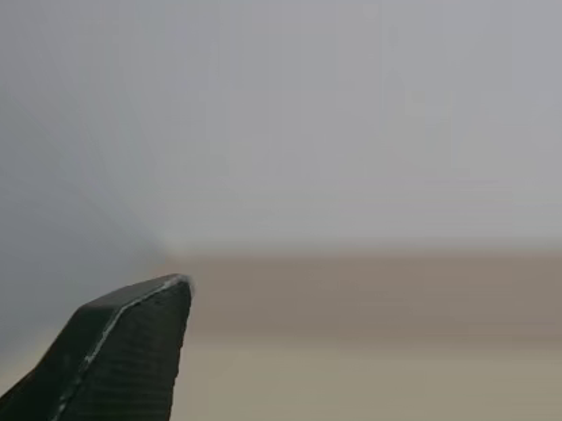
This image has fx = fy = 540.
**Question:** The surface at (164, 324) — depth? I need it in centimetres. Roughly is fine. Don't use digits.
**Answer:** nine centimetres

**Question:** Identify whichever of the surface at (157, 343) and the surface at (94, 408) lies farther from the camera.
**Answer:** the surface at (157, 343)

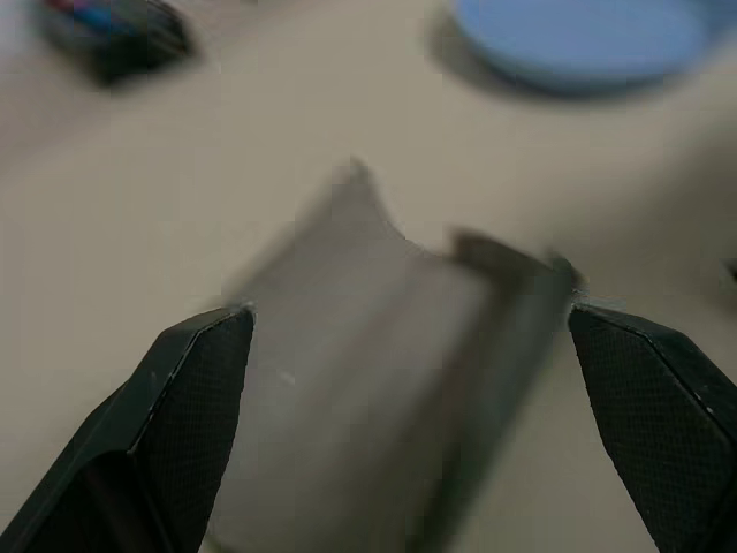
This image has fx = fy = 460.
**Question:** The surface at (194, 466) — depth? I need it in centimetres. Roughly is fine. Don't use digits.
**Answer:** seven centimetres

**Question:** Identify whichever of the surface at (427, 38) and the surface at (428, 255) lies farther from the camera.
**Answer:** the surface at (427, 38)

